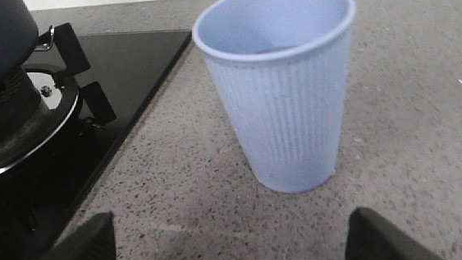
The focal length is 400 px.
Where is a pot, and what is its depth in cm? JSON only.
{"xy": [3, 27], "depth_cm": 30.2}
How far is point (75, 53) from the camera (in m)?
0.382
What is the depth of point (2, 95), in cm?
33.2
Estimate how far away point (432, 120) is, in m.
0.278
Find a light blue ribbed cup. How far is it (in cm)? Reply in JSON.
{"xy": [273, 41], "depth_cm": 25.1}
